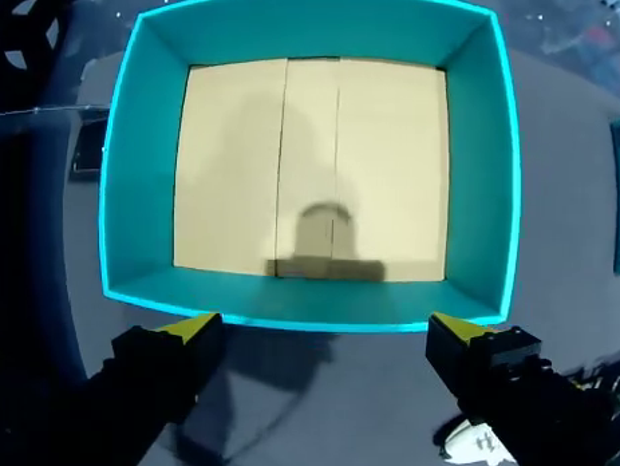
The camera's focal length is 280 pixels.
> Between point [421, 188] and point [350, 190], how far is it in centimeters? Tell me briefly.
8.7 centimetres or so.
> Between point [105, 118] and point [241, 293], how far is it in centimeters? Tell me briefly.
36.5 centimetres or so.
> Between point [279, 169] and point [283, 256], how far is it in centimeters? Tell me briefly.
10.4 centimetres or so.
> From where this photo was taken, how far away is point [241, 293] in centimeters? Answer in a sentence.
I'd say 26.8 centimetres.
